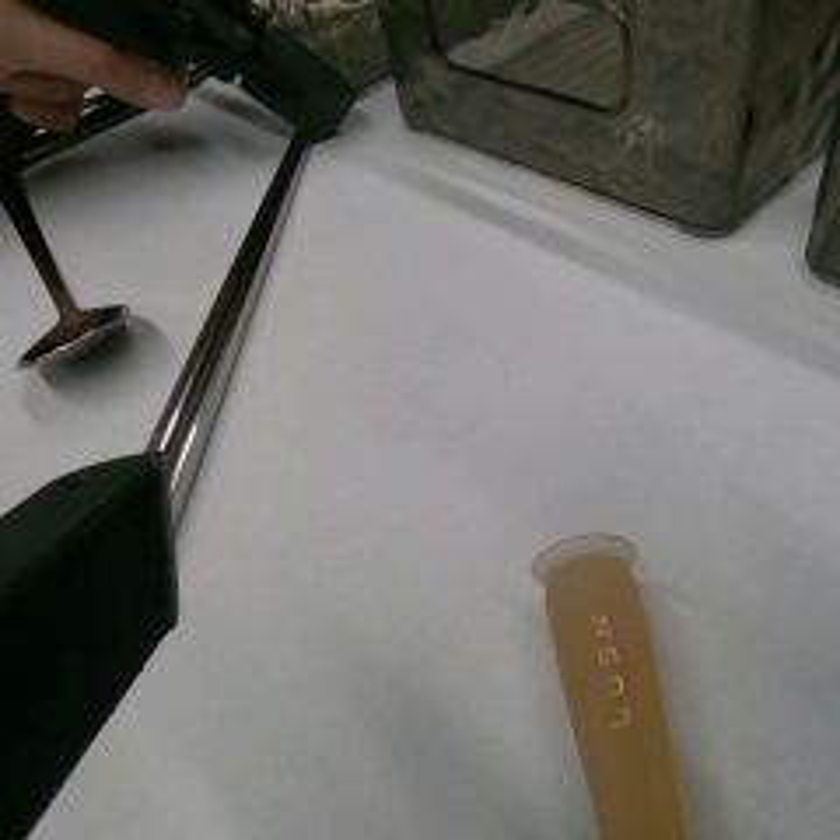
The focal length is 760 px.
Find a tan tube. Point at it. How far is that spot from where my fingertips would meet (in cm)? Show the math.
Where the fingertips would meet: pixel (521, 464), depth: about 11.2 cm
Tan tube: pixel (614, 698), depth: about 12.7 cm
Forward = object depth - fingertip depth = 12.7 - 11.2 = 1.5 cm
Right of the fingertips: about 1.7 cm
Down from the fingertips: about 4.0 cm
Distance = sqrt(forward^2 + right^2 + down^2) = sqrt(1.5^2 + 1.7^2 + 4.0^2) = 4.6 cm
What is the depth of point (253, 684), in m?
0.155
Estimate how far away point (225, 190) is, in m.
0.296
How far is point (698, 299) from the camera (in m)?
0.210
